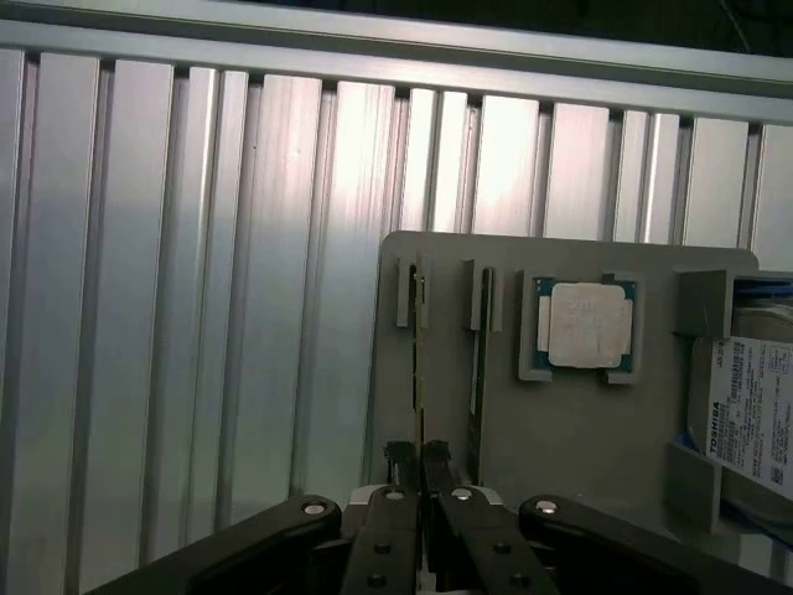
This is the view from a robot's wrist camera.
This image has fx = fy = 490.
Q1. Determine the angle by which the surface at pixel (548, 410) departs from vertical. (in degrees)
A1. 88

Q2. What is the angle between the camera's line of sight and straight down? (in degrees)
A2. 2

